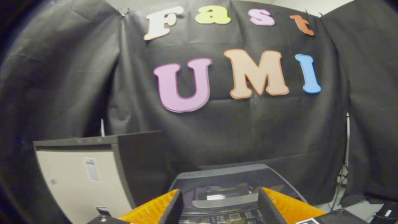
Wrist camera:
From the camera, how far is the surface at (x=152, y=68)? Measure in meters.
The surface at (x=152, y=68) sits about 0.790 m away.
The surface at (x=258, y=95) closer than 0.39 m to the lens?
No.
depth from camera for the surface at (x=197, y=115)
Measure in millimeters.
740 mm or so.
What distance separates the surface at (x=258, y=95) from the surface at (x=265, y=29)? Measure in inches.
Best guess: 20.9 in.
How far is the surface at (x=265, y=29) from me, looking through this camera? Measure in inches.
That's 30.9 in.
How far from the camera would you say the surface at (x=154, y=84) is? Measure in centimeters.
Roughly 77.6 cm from the viewpoint.
